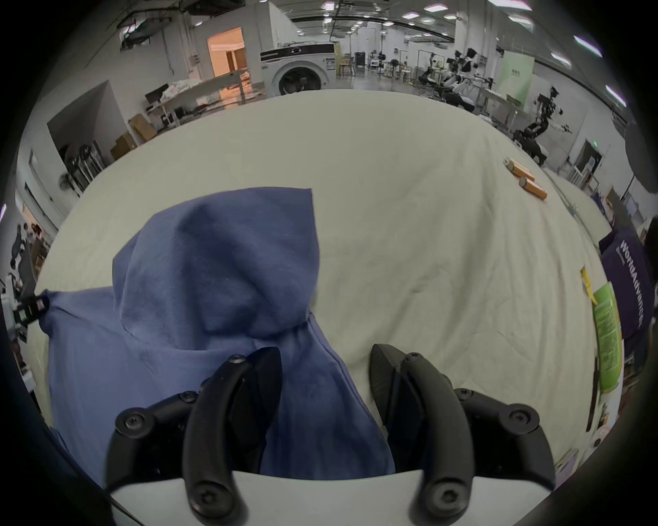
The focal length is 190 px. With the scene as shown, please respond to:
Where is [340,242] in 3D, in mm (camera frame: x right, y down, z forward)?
(8, -16, 146)

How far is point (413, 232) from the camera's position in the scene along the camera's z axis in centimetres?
14.9

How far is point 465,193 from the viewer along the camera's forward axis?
178mm

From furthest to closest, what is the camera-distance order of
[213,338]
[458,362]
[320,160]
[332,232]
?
[320,160] > [332,232] > [213,338] > [458,362]

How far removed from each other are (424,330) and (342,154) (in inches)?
8.27

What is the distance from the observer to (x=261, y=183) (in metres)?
0.191

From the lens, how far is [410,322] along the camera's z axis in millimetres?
113

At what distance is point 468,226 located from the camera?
15.2cm

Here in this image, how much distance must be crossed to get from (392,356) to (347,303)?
0.043 meters

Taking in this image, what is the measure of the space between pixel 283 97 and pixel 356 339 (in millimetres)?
697

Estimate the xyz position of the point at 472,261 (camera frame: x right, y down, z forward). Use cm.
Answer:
(11.8, -0.2, 13.2)

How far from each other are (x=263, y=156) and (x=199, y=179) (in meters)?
0.095

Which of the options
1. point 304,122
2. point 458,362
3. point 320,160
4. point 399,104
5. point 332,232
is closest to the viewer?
point 458,362

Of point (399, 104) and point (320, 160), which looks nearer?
point (320, 160)

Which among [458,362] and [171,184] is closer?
[458,362]

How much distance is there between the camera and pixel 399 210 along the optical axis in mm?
162

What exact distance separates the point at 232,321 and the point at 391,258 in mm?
119

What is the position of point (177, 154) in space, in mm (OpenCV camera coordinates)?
(-329, -237, 292)

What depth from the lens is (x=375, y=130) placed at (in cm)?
26.2

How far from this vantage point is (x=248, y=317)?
0.385 feet

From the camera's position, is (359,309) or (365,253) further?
(365,253)

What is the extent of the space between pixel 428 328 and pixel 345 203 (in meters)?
0.121

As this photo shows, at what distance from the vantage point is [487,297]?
0.379 ft
